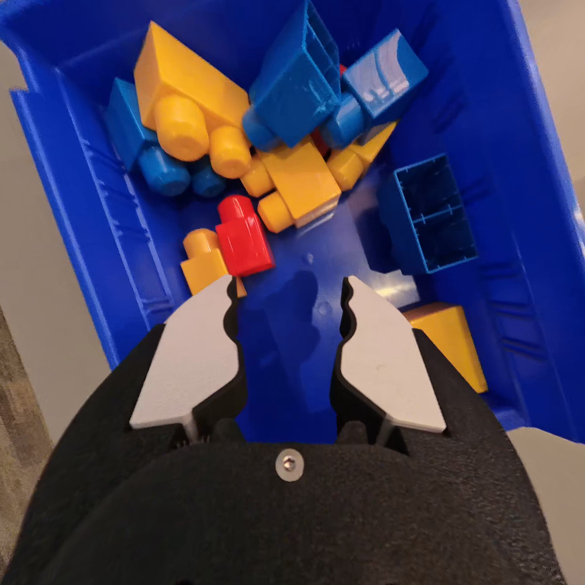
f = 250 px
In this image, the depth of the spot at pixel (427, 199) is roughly 166 millimetres.
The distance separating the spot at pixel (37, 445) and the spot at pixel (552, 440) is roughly 1681 millimetres.
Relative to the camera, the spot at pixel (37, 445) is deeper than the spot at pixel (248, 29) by 926 millimetres.
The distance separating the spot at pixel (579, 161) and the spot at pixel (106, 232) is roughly 338 millimetres.
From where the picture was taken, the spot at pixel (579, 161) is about 192 millimetres away.
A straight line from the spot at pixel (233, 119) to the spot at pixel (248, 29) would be 51 millimetres long.
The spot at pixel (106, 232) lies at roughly 134 millimetres from the camera.
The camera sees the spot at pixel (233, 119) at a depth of 154 millimetres.
